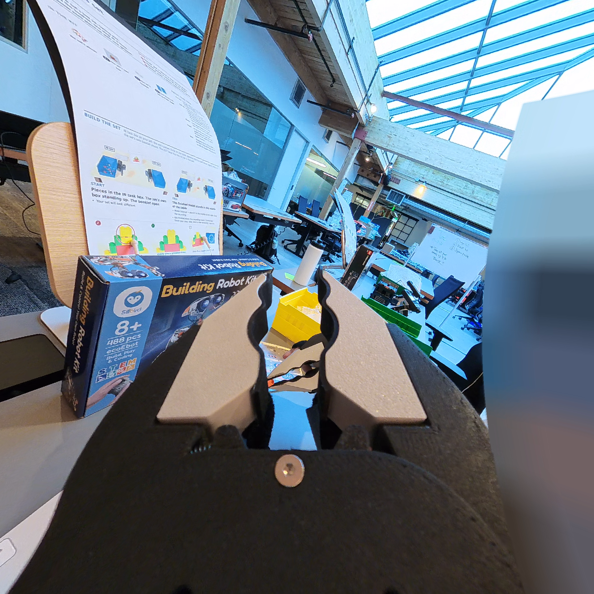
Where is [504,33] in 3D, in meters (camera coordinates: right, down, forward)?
(3.930, -4.989, 4.714)

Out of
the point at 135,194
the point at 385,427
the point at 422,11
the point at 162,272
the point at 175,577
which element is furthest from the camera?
the point at 422,11

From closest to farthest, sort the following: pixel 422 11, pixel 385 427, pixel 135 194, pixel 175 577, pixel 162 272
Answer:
pixel 175 577 < pixel 385 427 < pixel 162 272 < pixel 135 194 < pixel 422 11

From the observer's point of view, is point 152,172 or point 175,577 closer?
point 175,577

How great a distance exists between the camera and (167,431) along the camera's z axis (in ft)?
0.20

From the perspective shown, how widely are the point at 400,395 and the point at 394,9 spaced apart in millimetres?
6690

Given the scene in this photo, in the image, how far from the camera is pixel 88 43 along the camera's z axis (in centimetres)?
31.4

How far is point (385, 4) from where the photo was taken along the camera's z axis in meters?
4.15

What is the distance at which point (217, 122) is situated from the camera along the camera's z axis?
446.1cm

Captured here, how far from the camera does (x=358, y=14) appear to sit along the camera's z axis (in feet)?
12.87

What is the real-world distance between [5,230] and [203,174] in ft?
7.76

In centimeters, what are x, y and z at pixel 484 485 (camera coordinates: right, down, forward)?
(3.8, 3.9, 5.1)

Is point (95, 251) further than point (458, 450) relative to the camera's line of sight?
Yes

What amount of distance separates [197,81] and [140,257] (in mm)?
3283

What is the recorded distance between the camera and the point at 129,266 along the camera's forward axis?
11.83 inches

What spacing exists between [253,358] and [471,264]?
4.24 metres

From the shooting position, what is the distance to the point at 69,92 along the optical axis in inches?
11.19

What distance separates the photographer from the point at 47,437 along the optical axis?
1.015ft

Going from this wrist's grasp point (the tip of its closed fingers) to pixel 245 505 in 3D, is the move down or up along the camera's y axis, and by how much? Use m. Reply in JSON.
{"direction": "down", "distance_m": 0.052}

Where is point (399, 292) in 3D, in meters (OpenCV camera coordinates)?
(0.671, -0.031, 1.626)

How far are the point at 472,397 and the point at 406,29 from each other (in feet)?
21.28

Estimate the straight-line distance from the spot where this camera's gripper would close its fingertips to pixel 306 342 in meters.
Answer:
0.25

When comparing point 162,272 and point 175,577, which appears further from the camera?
point 162,272

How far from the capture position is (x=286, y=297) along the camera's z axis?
0.76 metres

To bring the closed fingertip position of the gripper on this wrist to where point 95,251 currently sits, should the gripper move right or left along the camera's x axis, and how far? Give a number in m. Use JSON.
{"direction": "left", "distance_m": 0.273}

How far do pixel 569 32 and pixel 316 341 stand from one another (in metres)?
8.29

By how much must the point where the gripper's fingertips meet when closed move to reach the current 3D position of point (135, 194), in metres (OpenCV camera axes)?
(-0.243, -0.140, 0.223)
